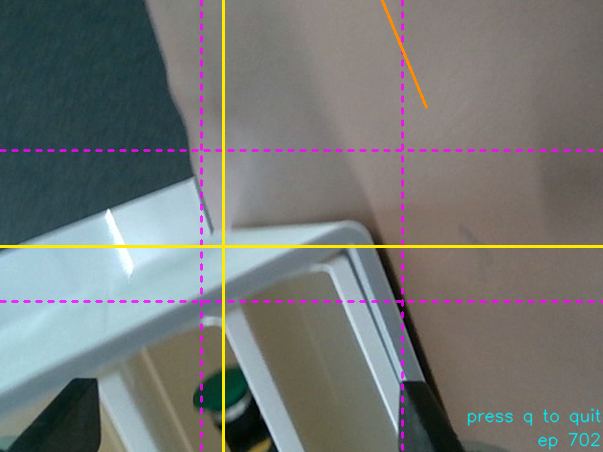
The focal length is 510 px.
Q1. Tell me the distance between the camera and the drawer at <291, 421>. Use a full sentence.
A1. The estimated depth of the drawer at <291, 421> from the camera is 26.8 cm.

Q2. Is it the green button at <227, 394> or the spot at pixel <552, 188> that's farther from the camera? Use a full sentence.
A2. In this photo, of the green button at <227, 394> and the spot at pixel <552, 188>, the more distant one is the green button at <227, 394>.

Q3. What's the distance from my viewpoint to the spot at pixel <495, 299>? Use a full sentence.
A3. The camera sees the spot at pixel <495, 299> at a depth of 21.7 cm.

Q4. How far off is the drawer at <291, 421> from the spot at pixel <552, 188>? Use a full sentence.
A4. The drawer at <291, 421> lies at a distance from the spot at pixel <552, 188> of about 17.6 cm.

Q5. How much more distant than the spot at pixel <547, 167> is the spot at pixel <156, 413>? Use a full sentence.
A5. How much farther the spot at pixel <156, 413> is than the spot at pixel <547, 167> from the camera: 9.8 cm.

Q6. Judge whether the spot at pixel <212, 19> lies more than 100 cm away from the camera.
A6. nope

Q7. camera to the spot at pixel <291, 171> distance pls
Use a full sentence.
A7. The spot at pixel <291, 171> is at a depth of 36.7 cm.

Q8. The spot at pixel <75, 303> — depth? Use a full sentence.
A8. The spot at pixel <75, 303> sits 42.8 cm from the camera.

